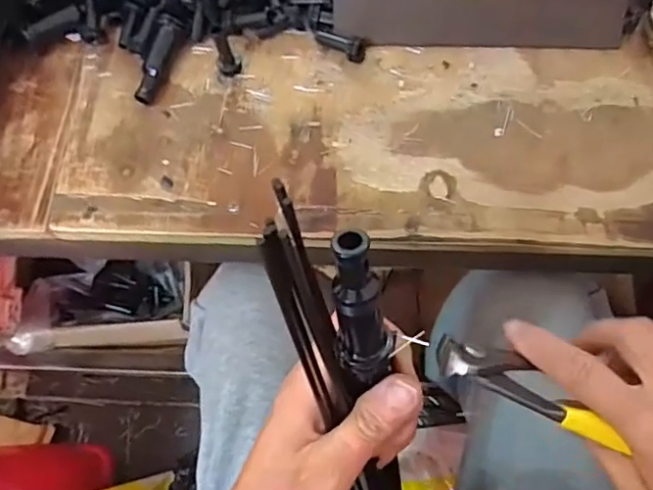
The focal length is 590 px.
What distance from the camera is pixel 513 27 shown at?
0.456m

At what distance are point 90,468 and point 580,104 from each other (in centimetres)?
98.1

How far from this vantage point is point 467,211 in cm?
41.1

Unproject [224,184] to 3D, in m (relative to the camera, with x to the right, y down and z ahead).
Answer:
(-0.071, -0.041, 0.444)

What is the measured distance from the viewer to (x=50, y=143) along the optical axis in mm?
474

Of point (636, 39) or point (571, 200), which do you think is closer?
point (571, 200)

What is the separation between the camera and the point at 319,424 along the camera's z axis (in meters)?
0.261

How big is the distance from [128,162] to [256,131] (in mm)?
95

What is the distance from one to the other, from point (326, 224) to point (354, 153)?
60mm

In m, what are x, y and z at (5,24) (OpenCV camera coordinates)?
(-0.232, -0.157, 0.487)

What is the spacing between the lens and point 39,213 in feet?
1.483

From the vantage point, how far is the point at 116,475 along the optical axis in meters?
1.084

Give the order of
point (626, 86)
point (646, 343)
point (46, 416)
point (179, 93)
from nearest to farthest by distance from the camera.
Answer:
point (646, 343) → point (626, 86) → point (179, 93) → point (46, 416)

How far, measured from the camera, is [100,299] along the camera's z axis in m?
1.010

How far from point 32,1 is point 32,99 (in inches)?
2.98

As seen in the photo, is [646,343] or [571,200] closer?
[646,343]

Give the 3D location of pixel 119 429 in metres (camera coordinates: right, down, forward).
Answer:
(-0.382, 0.350, 1.113)

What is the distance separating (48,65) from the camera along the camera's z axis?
50.3cm

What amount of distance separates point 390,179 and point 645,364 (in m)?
0.232

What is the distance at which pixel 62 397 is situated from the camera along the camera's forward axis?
1.161 meters

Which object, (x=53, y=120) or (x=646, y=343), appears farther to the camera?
(x=53, y=120)

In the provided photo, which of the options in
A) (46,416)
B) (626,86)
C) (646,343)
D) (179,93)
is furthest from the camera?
(46,416)

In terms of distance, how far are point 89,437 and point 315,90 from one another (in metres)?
0.933
